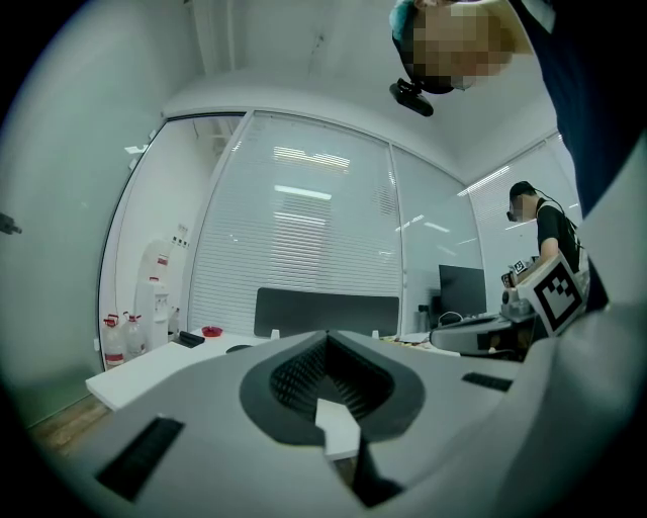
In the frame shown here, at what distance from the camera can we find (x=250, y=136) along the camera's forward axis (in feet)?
2.872

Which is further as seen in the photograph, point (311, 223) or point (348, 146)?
point (348, 146)

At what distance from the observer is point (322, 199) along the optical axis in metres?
0.904

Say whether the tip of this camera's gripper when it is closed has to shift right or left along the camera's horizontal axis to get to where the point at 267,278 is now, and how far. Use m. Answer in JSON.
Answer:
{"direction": "left", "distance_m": 0.297}

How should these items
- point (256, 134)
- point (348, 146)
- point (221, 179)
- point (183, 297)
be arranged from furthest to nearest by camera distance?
1. point (348, 146)
2. point (256, 134)
3. point (221, 179)
4. point (183, 297)

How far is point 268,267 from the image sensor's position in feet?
2.492

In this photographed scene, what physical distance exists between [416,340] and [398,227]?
2.419 feet

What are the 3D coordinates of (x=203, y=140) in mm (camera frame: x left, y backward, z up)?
(1967, -1723, 1937)

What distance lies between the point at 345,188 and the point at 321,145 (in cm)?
42.0

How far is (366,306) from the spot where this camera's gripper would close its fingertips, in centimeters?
75.5

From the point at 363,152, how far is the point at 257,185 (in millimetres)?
880

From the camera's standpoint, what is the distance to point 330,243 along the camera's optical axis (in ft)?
2.832

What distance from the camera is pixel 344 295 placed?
781 mm

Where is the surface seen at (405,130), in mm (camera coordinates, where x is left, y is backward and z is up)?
(-950, -1335, 1494)

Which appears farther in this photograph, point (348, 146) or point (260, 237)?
point (348, 146)

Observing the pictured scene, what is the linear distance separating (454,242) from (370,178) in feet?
3.242

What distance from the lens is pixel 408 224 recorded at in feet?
3.403

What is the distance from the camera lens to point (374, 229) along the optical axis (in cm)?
95.4

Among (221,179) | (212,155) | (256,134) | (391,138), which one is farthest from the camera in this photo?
(212,155)

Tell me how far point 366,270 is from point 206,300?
893mm

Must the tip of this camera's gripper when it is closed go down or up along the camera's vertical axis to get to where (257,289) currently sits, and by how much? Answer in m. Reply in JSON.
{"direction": "down", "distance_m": 0.106}

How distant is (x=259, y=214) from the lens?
0.795m

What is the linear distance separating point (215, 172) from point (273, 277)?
758 mm

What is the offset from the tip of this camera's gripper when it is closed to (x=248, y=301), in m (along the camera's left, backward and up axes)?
(0.388, -0.594, -0.166)

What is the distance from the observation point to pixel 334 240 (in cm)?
87.2

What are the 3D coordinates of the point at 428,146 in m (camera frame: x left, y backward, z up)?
(-1.259, -1.386, 1.361)

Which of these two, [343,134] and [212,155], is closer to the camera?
[343,134]
